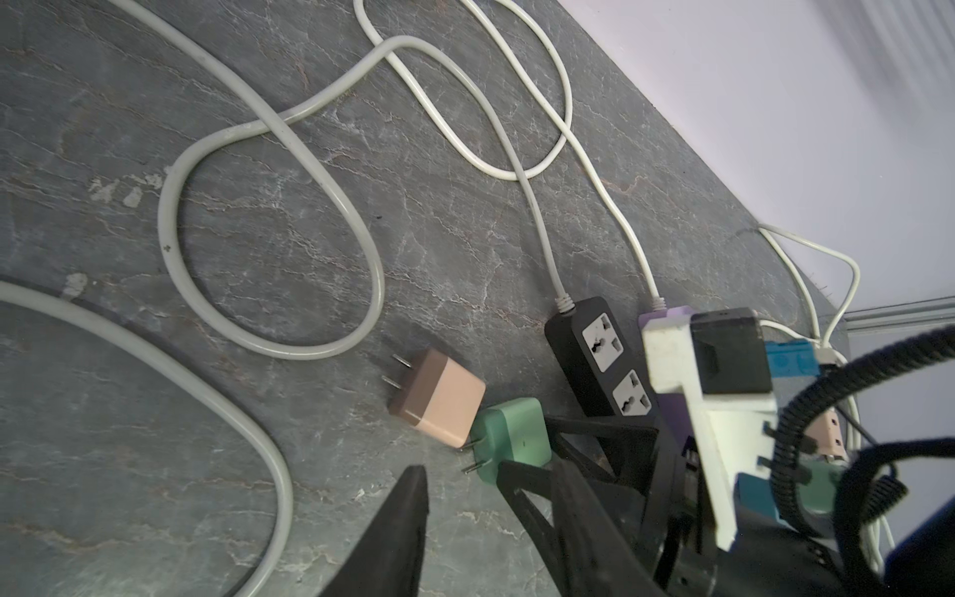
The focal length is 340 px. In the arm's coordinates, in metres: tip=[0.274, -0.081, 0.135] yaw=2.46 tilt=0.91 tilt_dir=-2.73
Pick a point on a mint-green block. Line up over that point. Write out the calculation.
Mint-green block: at (509, 428)
Where the gripper would land: (370, 446)
Offset right in the image ≈ 0.078 m
Offset up in the image ≈ 0.008 m
Image right, in the arm's axes = (cos(yaw), sin(yaw)) = (cos(2.46), sin(2.46)) = (-0.777, 0.630)
Image up, in the arm's axes = (-sin(yaw), cos(yaw)) = (-0.630, -0.777)
Move = offset right × image right + offset up × image up = 0.078 × (-0.777, 0.630) + 0.008 × (-0.630, -0.777) = (-0.066, 0.043) m
Target = tip + move = (0.274, -0.081) + (-0.066, 0.043) = (0.208, -0.038) m
Distance to move = √((-0.066)² + 0.043²) = 0.079 m
Lined up before the move (within 0.02 m)? 0.079 ≥ 0.02, so no
